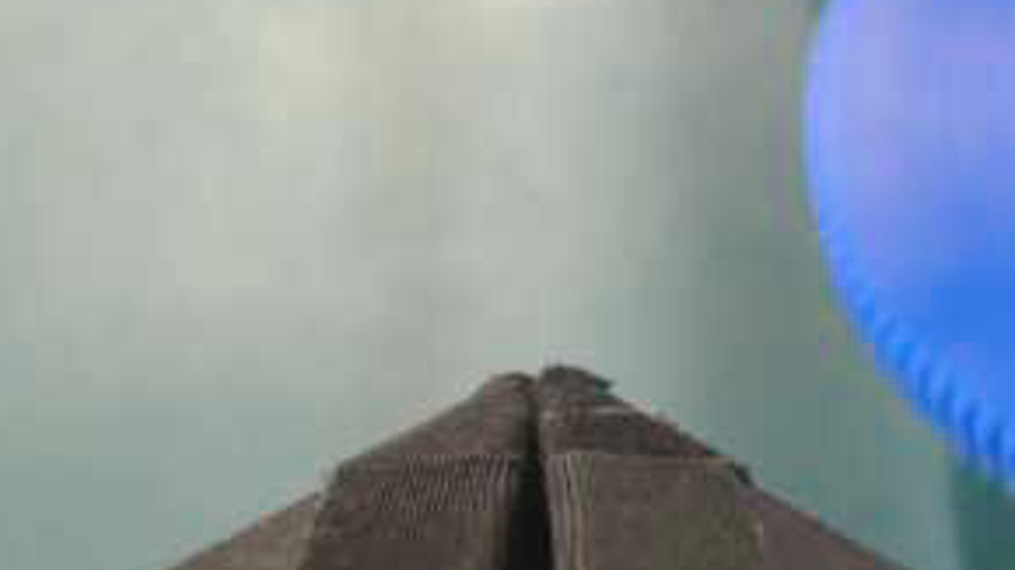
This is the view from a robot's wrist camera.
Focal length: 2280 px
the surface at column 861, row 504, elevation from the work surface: 0 mm
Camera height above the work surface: 341 mm
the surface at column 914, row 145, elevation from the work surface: 54 mm
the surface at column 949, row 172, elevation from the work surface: 54 mm
